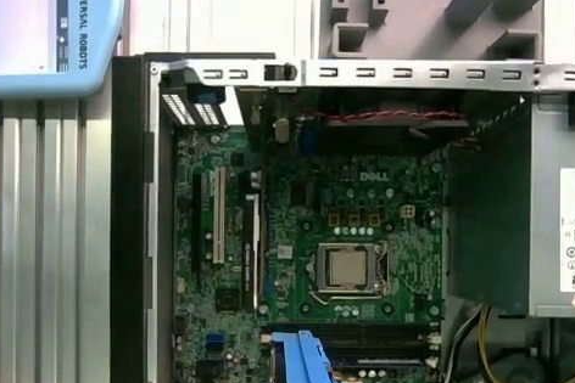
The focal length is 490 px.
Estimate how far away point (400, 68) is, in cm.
28.4
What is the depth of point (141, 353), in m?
0.286
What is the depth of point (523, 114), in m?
0.309
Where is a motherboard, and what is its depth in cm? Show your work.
Position in the image: (318, 243)
Endpoints: (176, 262), (441, 262)
Size in pixels = 441 - 176 = 265 px
True size ≈ 24.2 cm
Depth = focal length * true size / size in pixels = 490 * 24.2 / 265 = 44.7 cm
